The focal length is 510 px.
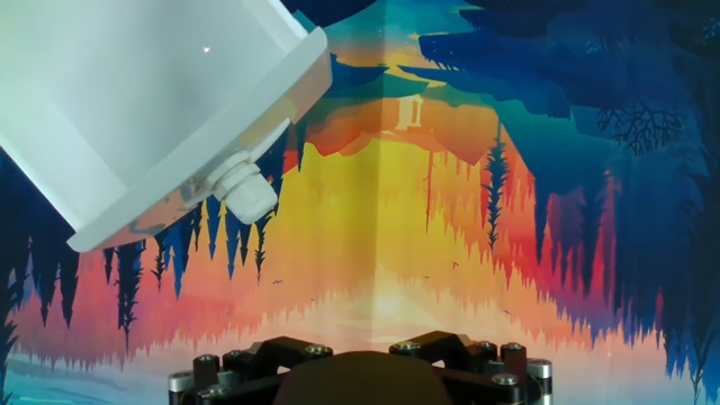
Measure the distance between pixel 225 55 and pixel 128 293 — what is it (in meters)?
0.241

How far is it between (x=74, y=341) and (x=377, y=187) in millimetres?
299

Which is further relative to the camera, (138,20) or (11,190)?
(11,190)

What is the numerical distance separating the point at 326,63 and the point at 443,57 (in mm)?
196

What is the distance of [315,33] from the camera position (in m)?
0.254

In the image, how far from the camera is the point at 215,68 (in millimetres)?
331

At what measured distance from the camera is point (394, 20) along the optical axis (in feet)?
1.459

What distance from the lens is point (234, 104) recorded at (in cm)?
25.6

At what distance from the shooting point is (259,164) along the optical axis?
1.469 ft

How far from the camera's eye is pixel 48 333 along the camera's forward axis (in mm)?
449

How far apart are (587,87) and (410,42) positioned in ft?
0.526

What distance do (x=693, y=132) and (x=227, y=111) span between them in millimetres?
407

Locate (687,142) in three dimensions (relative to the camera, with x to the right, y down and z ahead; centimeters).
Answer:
(28.4, -6.0, 44.8)

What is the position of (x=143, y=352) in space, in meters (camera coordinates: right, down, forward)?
(-0.195, 0.125, 0.449)

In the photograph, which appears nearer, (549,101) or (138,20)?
(138,20)

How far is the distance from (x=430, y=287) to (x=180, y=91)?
257 mm

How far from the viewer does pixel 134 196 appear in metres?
0.259

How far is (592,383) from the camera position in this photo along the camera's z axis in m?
0.452

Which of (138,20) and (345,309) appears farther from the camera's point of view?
(345,309)

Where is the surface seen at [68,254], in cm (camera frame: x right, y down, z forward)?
(-26.1, 3.9, 44.9)

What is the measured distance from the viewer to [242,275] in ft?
1.474
